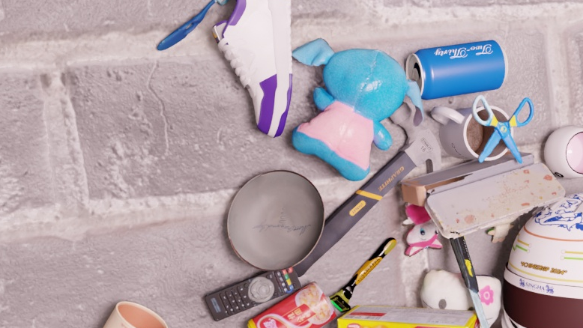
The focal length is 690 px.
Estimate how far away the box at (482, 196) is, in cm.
104.8
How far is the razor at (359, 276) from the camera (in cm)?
109.6
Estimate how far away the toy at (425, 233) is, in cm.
109.2
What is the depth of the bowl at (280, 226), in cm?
102.5
